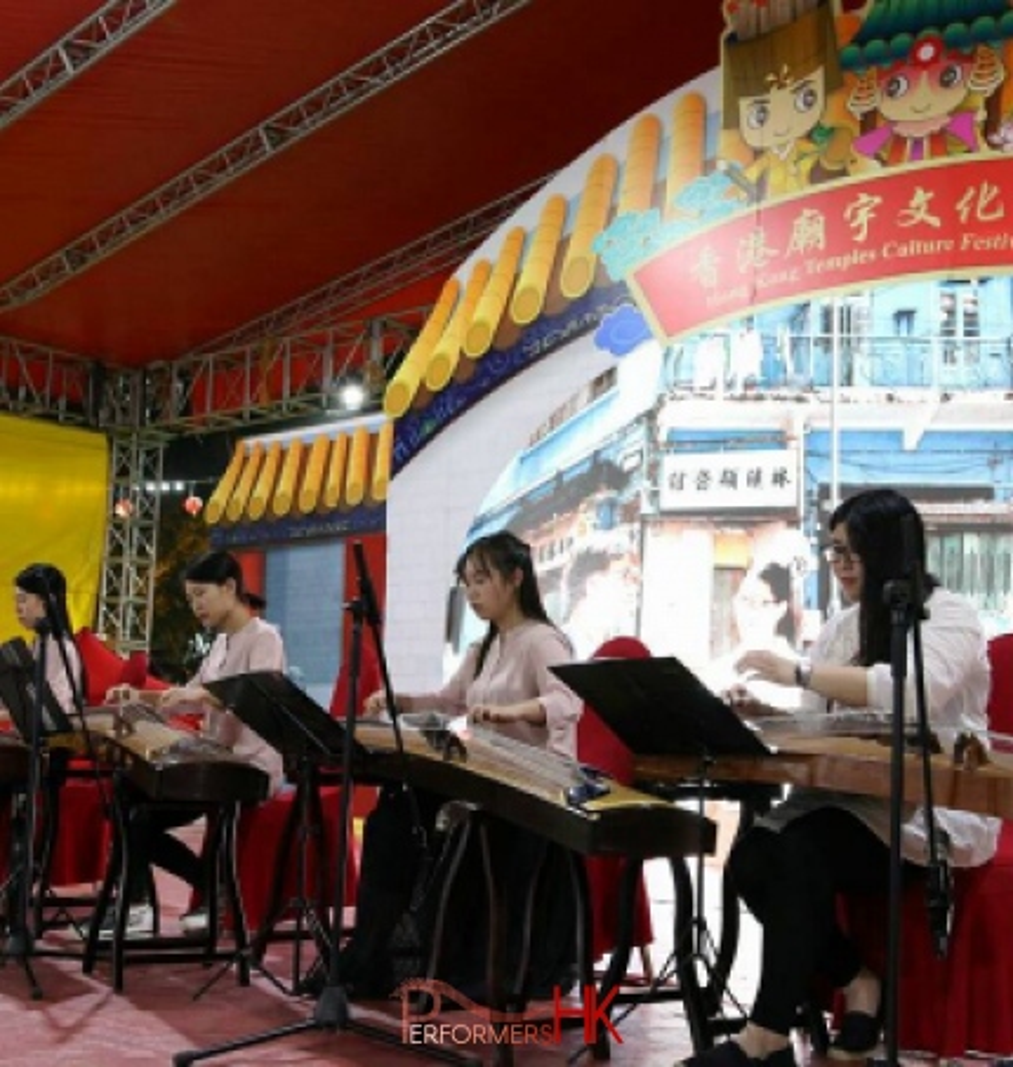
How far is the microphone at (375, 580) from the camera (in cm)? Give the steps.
Opposite edges: (381, 534), (381, 619)
True size across the view ≈ 17.2 cm
Apparent size = 619 - 534 = 85 px
Focal length ≈ 1540 px
Distance = focal length × true size / apparent size = 1540 × 17.2 / 85 = 311.6 cm
